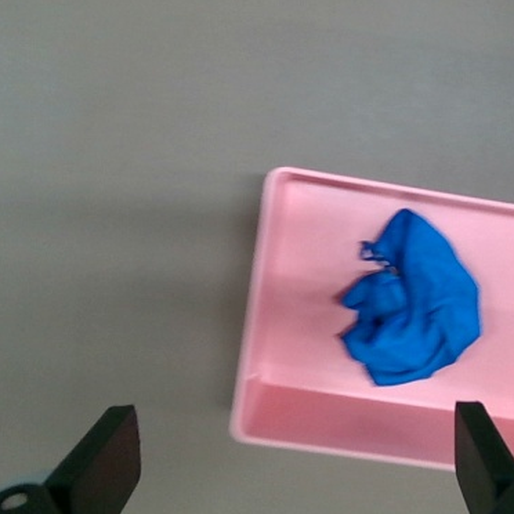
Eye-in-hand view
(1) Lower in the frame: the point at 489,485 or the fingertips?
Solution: The point at 489,485.
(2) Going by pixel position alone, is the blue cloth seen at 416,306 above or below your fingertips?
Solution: Above.
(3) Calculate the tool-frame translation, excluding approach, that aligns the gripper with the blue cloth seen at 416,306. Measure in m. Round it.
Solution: Right 0.10 m, down 0.07 m.
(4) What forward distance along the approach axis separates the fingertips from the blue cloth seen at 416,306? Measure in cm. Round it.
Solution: 35 cm.
